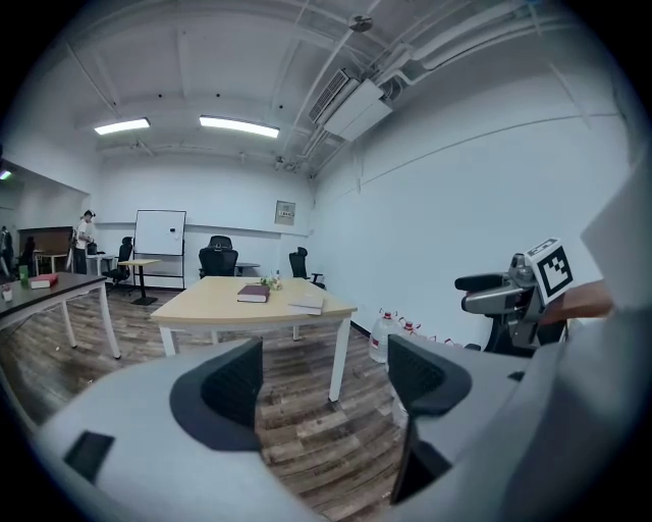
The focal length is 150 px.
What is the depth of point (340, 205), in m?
2.618
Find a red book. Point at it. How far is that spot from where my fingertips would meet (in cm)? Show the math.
Where the fingertips would meet: pixel (337, 332), depth ≈ 11.0 cm
Red book: pixel (253, 295), depth ≈ 76.8 cm
Ahead = object depth - fingertip depth = 76.8 - 11.0 = 65.8 cm
Right of the fingertips ≈ -40.2 cm
Down from the fingertips ≈ 12.3 cm
Straight-line distance = √(ahead² + right² + down²) = √(65.8² + (-40.2)² + 12.3²) = 78.1 cm
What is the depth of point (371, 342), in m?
1.452
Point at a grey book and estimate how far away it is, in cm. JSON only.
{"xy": [307, 301], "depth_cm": 77.5}
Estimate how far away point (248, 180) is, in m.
2.996
